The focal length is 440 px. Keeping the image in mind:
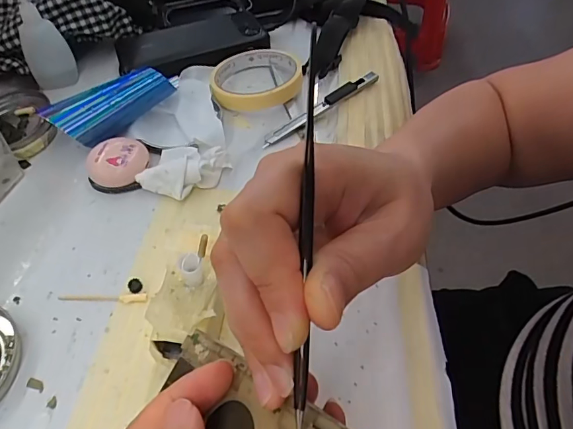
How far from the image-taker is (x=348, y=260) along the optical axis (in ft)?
0.481

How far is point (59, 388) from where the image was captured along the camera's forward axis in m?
0.246

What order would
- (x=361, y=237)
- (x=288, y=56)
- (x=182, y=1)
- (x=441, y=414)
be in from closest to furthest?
(x=361, y=237), (x=441, y=414), (x=288, y=56), (x=182, y=1)

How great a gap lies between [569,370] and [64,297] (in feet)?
1.108

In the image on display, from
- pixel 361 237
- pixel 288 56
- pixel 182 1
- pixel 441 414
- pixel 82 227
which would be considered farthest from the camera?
pixel 182 1

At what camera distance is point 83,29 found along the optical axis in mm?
435

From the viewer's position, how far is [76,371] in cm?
25.2

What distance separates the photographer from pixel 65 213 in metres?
0.332

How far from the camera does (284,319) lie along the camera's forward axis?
0.135m

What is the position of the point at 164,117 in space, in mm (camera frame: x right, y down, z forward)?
(-114, -91, 397)

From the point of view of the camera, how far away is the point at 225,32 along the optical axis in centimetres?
46.0

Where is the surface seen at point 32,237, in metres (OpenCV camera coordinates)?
(-0.189, 0.017, 0.315)

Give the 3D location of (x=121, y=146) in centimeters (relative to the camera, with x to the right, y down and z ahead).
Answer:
(-13.3, -5.5, 34.3)

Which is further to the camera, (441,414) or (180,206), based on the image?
(180,206)

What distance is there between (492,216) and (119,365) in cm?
44.8

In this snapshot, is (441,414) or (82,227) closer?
(441,414)

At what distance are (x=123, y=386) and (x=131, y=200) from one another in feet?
0.473

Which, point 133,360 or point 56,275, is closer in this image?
point 133,360

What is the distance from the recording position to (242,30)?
454 mm

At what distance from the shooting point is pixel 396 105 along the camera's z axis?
39.6 centimetres

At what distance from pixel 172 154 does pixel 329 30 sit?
22.0cm

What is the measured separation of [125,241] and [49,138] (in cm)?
14.3
